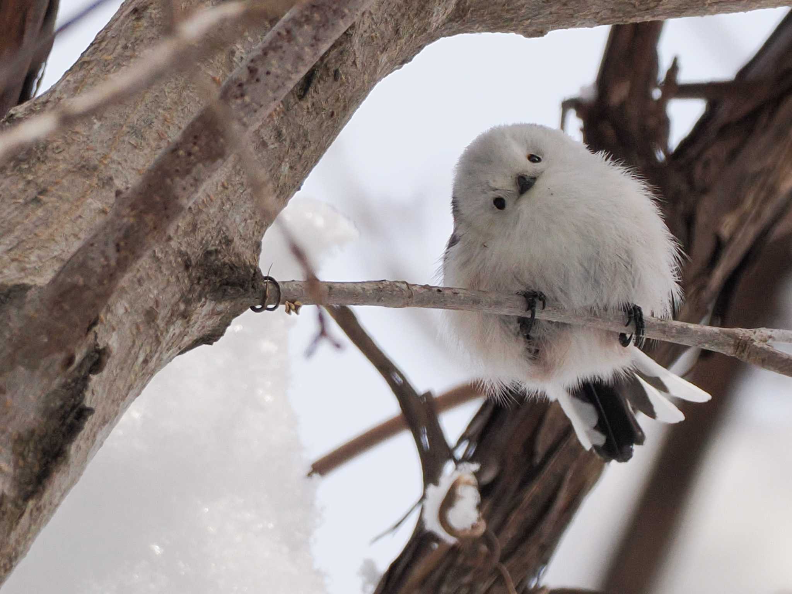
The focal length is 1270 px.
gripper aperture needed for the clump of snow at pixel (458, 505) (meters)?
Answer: 0.015
